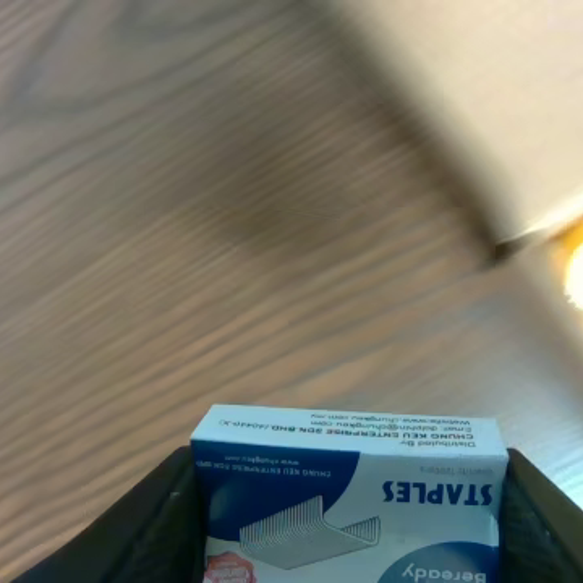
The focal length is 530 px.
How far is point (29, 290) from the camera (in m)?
0.303
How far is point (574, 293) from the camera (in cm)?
24.4
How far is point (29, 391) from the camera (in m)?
0.299
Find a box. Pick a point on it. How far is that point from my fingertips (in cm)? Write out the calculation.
Where the fingertips would meet: pixel (338, 478), depth: about 9.5 cm
Box: pixel (352, 496), depth: about 8.3 cm
Ahead = object depth - fingertip depth = 8.3 - 9.5 = -1.2 cm
Right of the fingertips: about 0.2 cm
Down from the fingertips: about -0.2 cm
Total distance = sqrt(ahead^2 + right^2 + down^2) = sqrt((-1.2)^2 + 0.2^2 + (-0.2)^2) = 1.2 cm
